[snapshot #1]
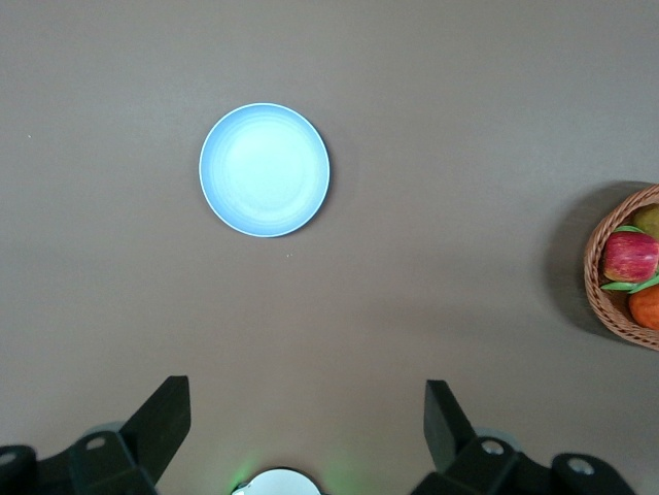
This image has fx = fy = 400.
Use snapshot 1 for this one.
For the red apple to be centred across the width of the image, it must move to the left.
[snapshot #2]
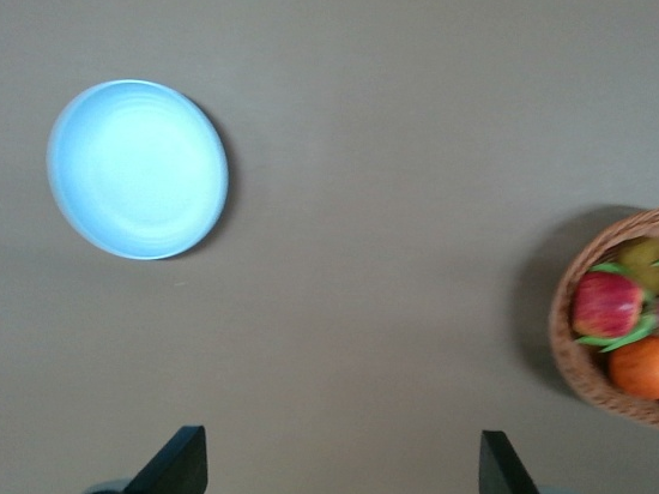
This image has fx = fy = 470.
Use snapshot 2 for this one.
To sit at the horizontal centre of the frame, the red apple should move left.
